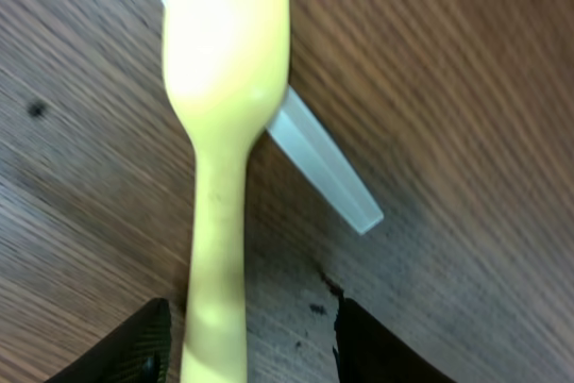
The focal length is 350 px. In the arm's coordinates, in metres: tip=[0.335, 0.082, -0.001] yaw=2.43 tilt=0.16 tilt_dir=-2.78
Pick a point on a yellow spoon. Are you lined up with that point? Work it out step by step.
Yellow spoon: at (225, 35)
Where the gripper would land: (252, 308)
Error right in the image: about -0.006 m
Error up in the image: about 0.070 m
Image right, in the arm's axes = (cos(yaw), sin(yaw)) = (cos(2.43), sin(2.43)) = (-0.757, 0.653)
Image up, in the arm's axes = (-sin(yaw), cos(yaw)) = (-0.653, -0.757)
Move = error right * image right + error up * image up = -0.006 * (-0.757, 0.653) + 0.070 * (-0.653, -0.757) = (-0.041, -0.057) m
Target = tip + move = (0.335, 0.082) + (-0.041, -0.057) = (0.294, 0.025) m
Distance to move = sqrt((-0.041)^2 + (-0.057)^2) = 0.070 m
Lined up (within 0.02 m)? 0.070 >= 0.02, so no
